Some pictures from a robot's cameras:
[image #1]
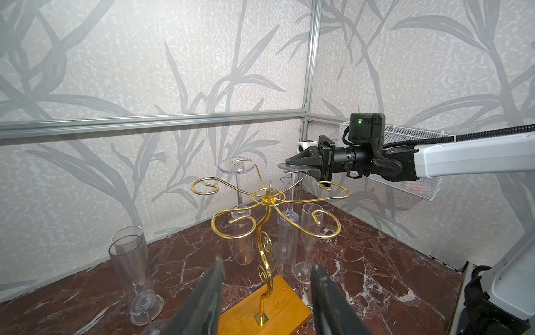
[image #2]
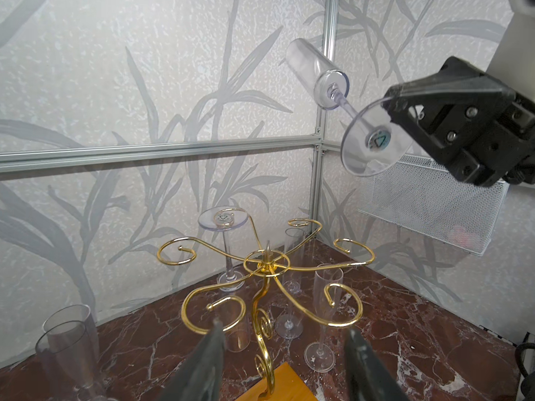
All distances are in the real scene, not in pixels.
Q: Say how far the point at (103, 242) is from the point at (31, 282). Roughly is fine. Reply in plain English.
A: Taking depth into account, the point at (103, 242) and the point at (31, 282) are 145 mm apart.
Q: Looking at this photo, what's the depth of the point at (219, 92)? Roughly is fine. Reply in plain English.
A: In this image, the depth of the point at (219, 92) is roughly 712 mm.
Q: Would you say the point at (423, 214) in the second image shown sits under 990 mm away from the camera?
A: yes
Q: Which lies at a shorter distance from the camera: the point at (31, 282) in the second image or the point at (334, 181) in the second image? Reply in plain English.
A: Looking at the point at (31, 282) in the second image and the point at (334, 181) in the second image, the camera sits closer to the point at (31, 282) in the second image.
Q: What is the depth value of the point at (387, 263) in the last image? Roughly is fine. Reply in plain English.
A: The camera sees the point at (387, 263) in the last image at a depth of 873 mm.
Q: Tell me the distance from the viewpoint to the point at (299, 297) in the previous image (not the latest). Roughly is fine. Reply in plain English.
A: From the lens, the point at (299, 297) in the previous image (not the latest) is about 497 mm away.
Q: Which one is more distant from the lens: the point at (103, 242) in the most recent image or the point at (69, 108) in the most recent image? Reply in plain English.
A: Between the point at (103, 242) in the most recent image and the point at (69, 108) in the most recent image, the more distant from the lens is the point at (103, 242) in the most recent image.
